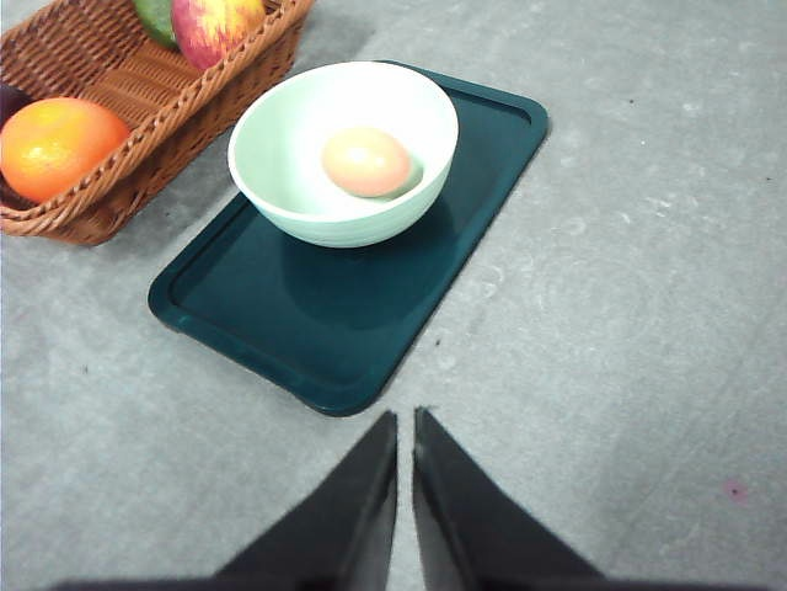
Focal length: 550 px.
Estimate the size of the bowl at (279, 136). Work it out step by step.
True size ≈ 12.7 cm
Edges: (228, 154), (453, 154)
Apparent size = 453 - 228 = 225 px
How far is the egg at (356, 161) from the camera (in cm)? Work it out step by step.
True size ≈ 5.6 cm
Edges: (322, 161), (410, 161)
Apparent size = 410 - 322 = 88 px
Distance from the camera = focal length · true size / apparent size = 550 · 5.6 / 88 = 35.0 cm
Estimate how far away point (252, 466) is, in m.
0.283
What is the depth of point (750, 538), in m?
0.246
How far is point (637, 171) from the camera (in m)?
0.368
